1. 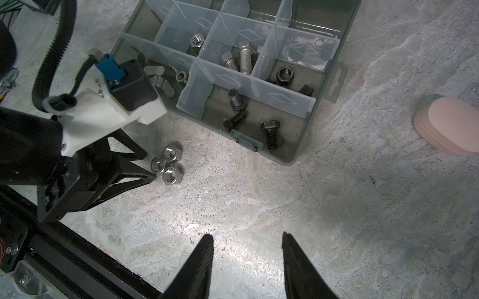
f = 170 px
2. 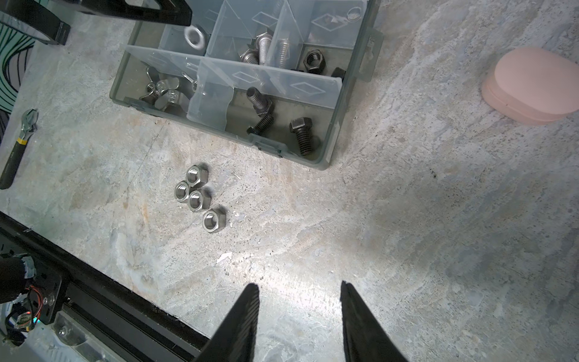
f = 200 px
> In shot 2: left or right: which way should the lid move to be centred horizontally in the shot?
left
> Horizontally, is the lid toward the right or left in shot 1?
right
